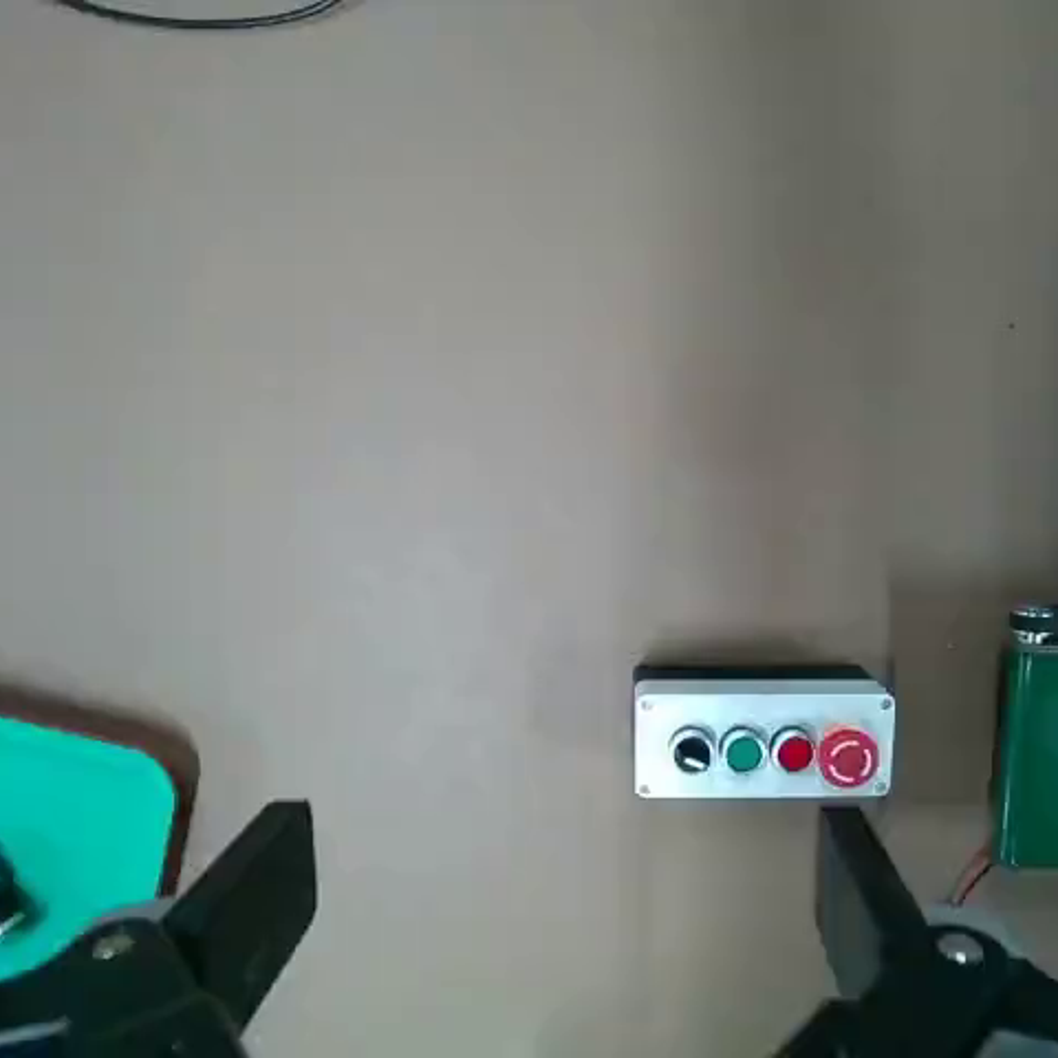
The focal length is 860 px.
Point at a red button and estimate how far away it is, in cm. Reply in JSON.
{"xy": [849, 759], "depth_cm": 54.6}
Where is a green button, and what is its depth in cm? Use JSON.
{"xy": [741, 754], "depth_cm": 55.2}
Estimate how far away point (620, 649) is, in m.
0.620
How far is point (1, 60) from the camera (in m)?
0.555
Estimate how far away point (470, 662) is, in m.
0.620
